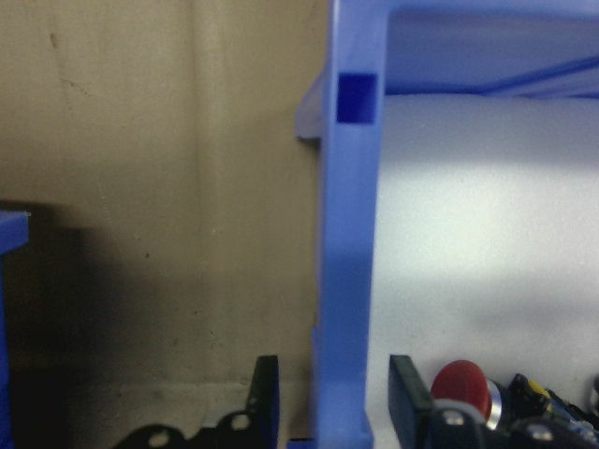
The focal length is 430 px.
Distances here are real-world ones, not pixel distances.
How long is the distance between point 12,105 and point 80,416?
0.17 meters

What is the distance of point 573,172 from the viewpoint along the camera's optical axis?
0.751 feet

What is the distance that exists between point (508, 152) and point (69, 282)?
0.24 meters

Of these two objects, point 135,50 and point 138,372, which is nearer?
point 135,50

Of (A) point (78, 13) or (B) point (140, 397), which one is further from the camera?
(B) point (140, 397)

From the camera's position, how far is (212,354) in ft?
0.81

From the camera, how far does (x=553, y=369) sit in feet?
0.81

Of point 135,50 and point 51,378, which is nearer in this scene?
point 135,50

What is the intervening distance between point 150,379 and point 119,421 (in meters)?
0.03

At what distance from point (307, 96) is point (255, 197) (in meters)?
0.06

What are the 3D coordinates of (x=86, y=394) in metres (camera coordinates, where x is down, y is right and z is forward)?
(0.096, -0.123, 0.244)

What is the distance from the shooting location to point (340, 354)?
10.6cm

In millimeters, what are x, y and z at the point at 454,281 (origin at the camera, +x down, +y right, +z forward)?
(31, 82, 235)

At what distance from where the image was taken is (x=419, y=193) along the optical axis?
22.5 cm

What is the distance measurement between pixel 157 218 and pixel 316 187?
8.6 centimetres

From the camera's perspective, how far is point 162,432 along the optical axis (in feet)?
0.34

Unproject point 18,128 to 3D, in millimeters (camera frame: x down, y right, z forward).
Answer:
(-48, -142, 215)

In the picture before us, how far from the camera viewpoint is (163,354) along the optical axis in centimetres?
24.3

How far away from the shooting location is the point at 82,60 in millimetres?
212

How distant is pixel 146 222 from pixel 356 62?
6.67 inches

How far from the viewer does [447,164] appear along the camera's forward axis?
0.22 meters
